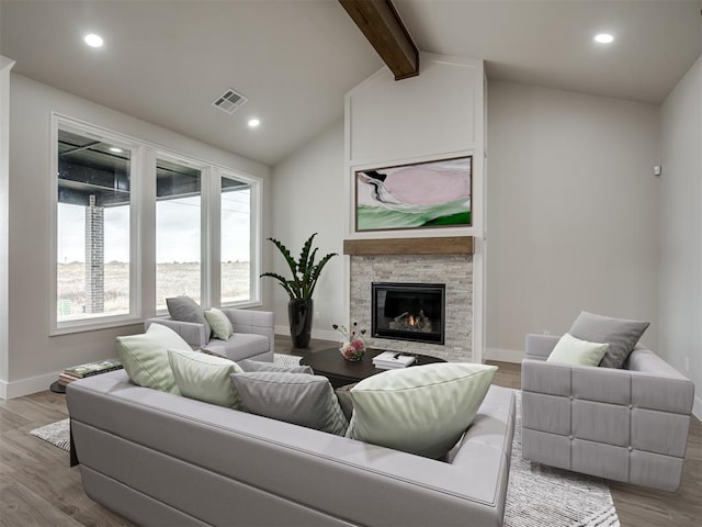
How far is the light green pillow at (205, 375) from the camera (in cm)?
156.0
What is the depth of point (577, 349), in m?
2.205
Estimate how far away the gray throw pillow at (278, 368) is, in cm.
165.8
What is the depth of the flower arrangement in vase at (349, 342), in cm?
327.9
